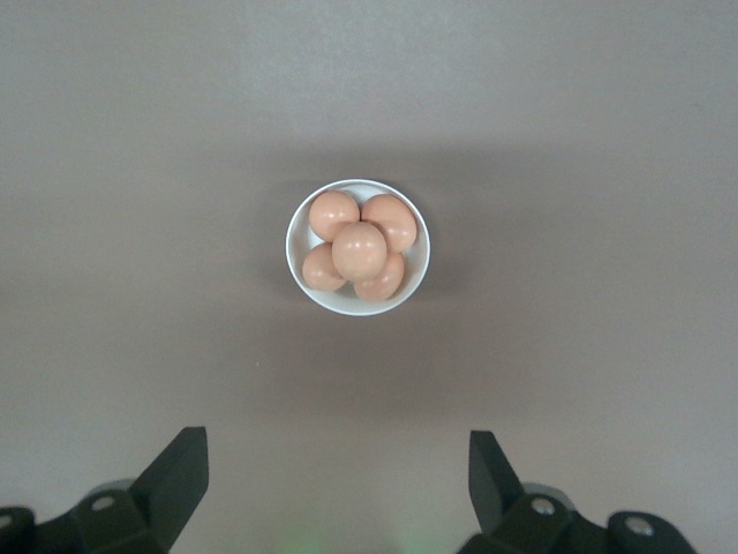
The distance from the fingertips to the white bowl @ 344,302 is 0.246 m.
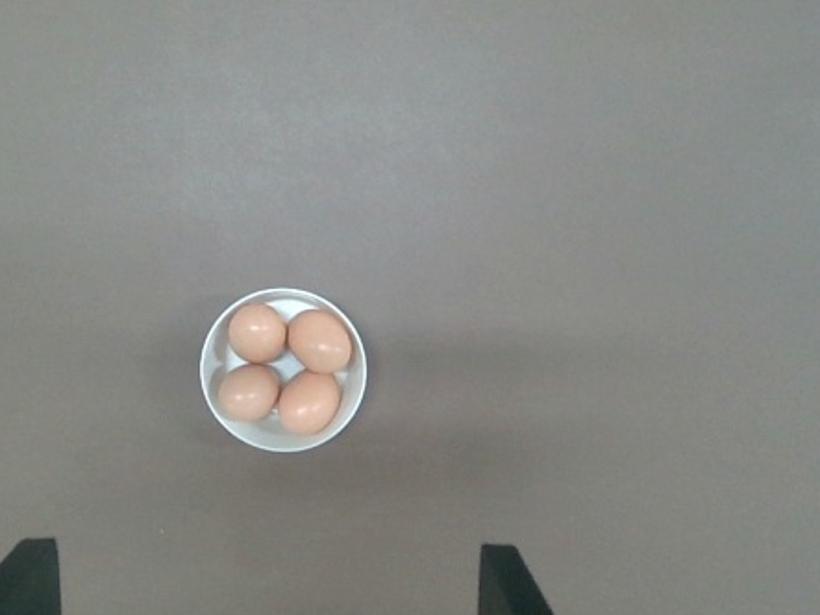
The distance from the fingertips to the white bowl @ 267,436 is 0.376 m.
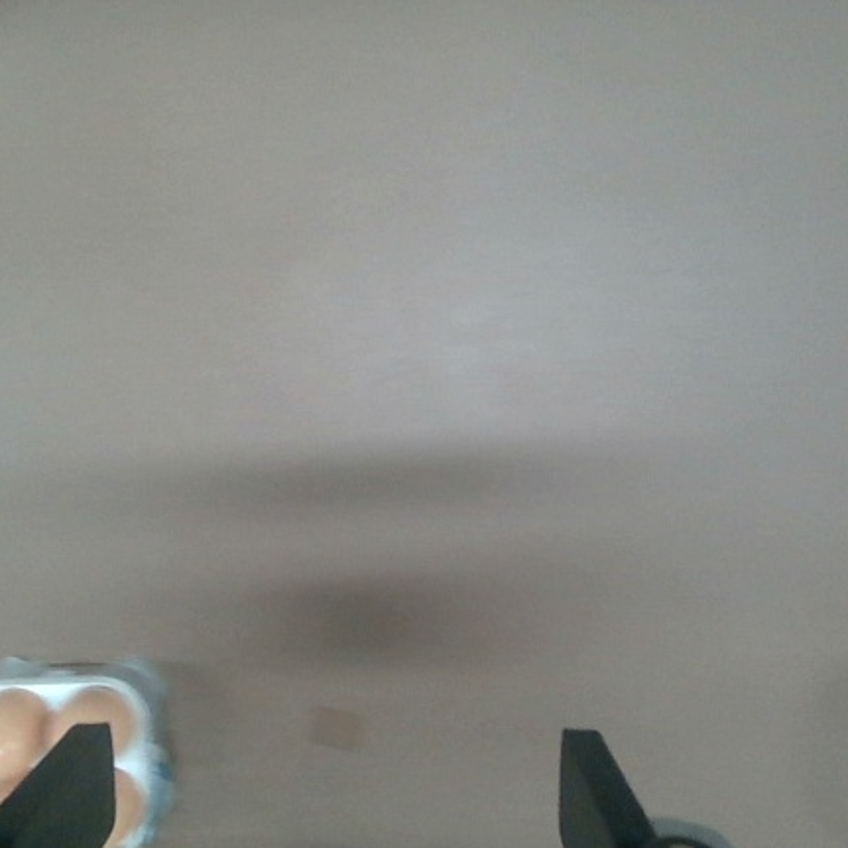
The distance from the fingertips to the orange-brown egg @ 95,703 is 0.293 m.
